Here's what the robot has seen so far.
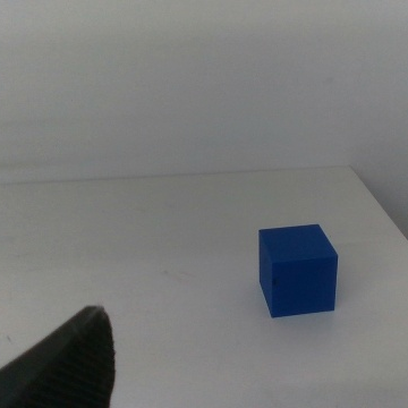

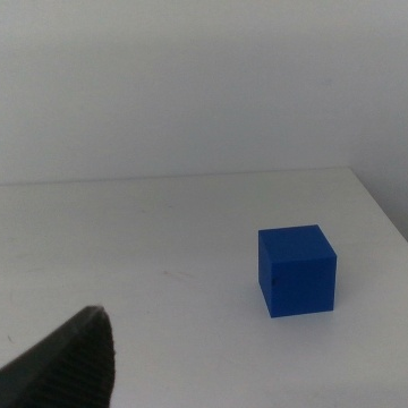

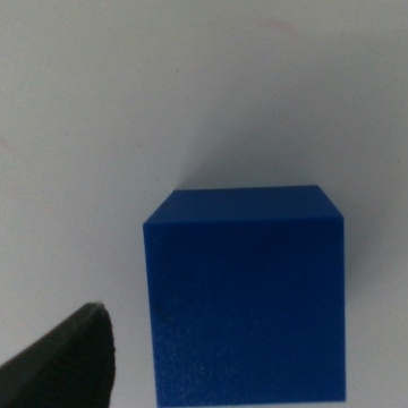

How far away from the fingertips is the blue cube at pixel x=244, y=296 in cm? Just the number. 1.9
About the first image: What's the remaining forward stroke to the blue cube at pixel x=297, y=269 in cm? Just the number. 23.9
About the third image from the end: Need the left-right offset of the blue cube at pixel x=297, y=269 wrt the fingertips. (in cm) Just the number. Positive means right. +3.2
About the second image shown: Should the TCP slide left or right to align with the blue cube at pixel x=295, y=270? right
